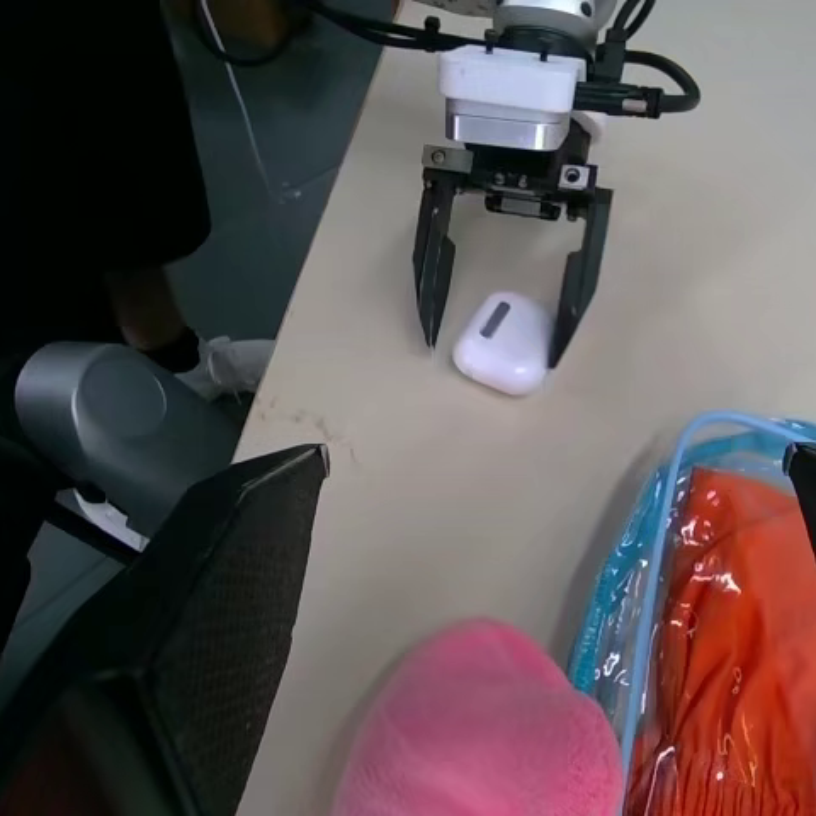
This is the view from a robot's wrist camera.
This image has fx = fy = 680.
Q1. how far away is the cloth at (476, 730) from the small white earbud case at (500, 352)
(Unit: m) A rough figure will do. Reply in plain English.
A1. Close to 0.17 m.

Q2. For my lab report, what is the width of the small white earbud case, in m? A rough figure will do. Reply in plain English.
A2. The small white earbud case: about 0.04 m.

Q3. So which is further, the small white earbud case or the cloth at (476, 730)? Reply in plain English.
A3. The small white earbud case is the farther one.

